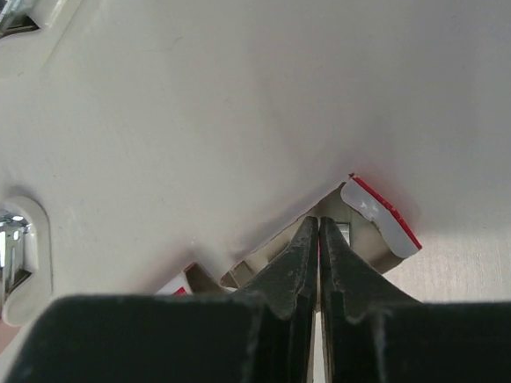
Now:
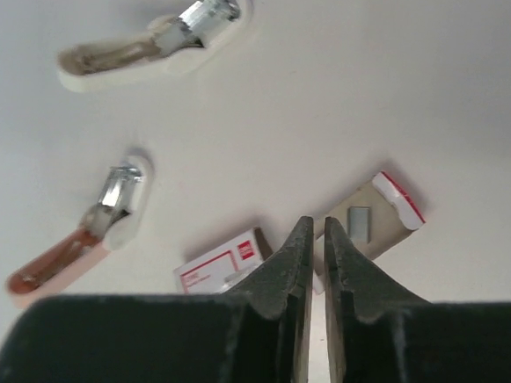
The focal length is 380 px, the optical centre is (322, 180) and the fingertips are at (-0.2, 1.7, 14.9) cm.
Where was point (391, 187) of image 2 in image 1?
[369, 198]
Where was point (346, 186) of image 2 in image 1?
[303, 198]
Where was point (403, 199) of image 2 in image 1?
[387, 214]
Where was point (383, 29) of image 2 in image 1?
out of view
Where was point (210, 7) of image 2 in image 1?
out of view
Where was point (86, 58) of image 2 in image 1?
out of view
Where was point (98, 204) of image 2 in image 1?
out of view
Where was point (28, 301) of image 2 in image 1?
out of view
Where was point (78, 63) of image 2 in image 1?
out of view
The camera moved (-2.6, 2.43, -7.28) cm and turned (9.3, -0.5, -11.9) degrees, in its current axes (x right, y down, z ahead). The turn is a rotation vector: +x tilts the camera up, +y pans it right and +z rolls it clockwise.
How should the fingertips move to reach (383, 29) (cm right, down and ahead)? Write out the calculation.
Match in image 1: out of view, so can't triangulate
Depth by eye ≈ 21.1 cm
Right of the camera = (x - centre x) · depth / focal length = (383 - 322) · 21.1 / 380 = 3.4 cm
Down from the camera = (y - centre y) · depth / focal length = (29 - 180) · 21.1 / 380 = -8.4 cm
From the fingertips = (right, down, depth) - fingertips = (3.4, -8.4, 21.1) - (-0.2, 1.7, 14.9) = (3.6, -10.1, 6.2) cm
Between the fingers? no
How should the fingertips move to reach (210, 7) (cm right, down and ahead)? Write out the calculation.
Match in image 1: out of view, so can't triangulate
Depth by eye ≈ 22.5 cm
Right of the camera ≈ -6.7 cm
Down from the camera ≈ -10.4 cm
From the fingertips = (right, down, depth) - fingertips = (-6.7, -10.4, 22.5) - (-0.2, 1.7, 14.9) = (-6.5, -12.1, 7.6) cm
Between the fingers? no
